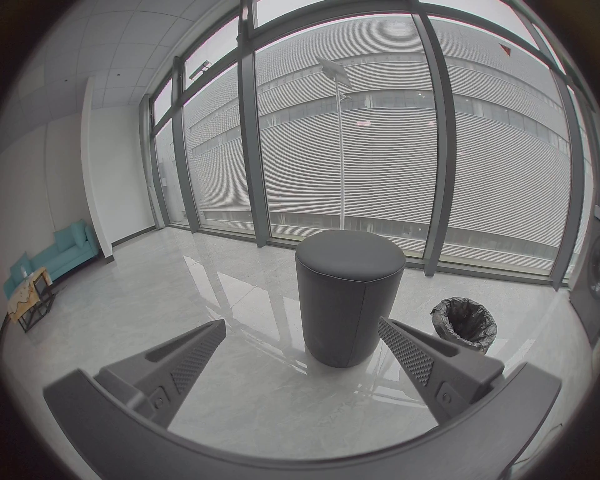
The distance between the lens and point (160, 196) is 253.7 cm.
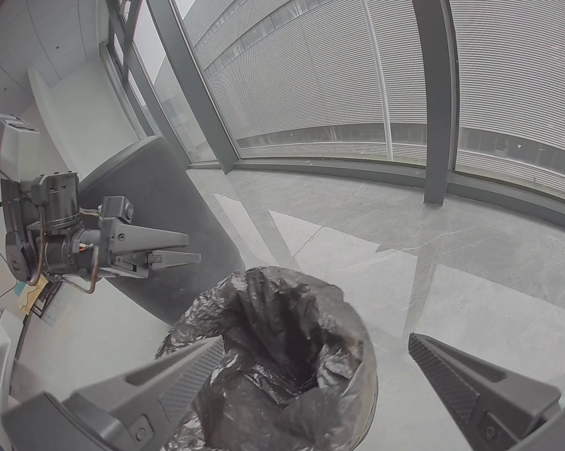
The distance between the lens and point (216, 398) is 22.3 cm.
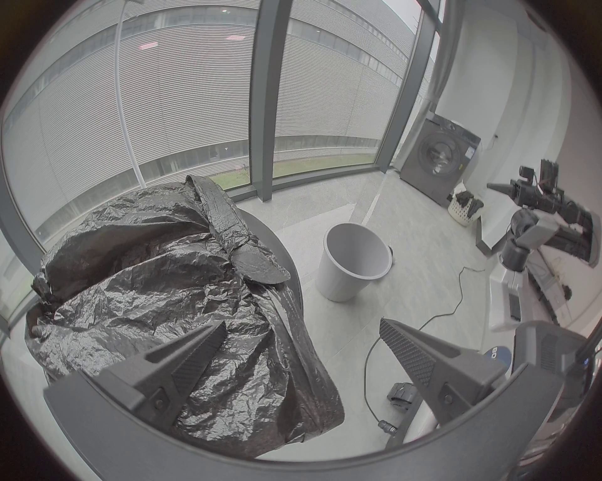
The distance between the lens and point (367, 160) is 159.4 cm.
